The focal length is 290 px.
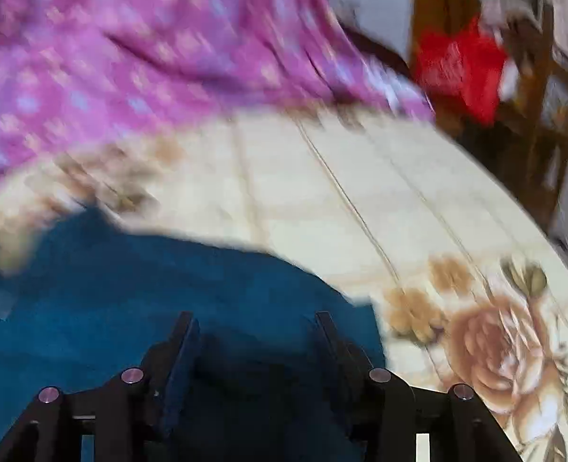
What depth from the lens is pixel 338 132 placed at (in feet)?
1.51

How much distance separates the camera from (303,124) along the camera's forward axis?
0.47 meters

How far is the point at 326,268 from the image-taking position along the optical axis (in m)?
0.24

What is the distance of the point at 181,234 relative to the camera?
0.26 m

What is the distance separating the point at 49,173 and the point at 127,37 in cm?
42.9

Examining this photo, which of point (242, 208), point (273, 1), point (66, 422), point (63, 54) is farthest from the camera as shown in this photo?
point (273, 1)

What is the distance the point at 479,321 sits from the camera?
0.21 meters

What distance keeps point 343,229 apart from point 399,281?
0.07 meters

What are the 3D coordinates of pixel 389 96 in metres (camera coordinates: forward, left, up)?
(0.649, -0.272, 0.338)

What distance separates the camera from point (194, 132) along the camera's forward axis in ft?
1.42

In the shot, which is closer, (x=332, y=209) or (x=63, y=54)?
(x=332, y=209)

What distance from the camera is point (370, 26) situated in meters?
0.80

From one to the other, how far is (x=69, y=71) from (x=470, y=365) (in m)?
0.81

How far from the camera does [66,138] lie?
45.9 cm

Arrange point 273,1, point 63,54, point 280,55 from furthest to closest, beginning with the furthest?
point 280,55 → point 273,1 → point 63,54

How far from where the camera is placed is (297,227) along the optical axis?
277 millimetres

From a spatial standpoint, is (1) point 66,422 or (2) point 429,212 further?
(2) point 429,212

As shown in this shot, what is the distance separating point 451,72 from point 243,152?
0.80m

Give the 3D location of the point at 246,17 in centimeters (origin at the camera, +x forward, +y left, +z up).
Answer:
(60.5, 7.9, 55.4)

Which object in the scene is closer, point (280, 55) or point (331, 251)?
point (331, 251)

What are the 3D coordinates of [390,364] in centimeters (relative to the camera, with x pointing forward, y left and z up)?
(17.8, -7.6, -9.1)

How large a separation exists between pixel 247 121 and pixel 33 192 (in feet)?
1.20

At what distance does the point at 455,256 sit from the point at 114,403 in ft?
0.99
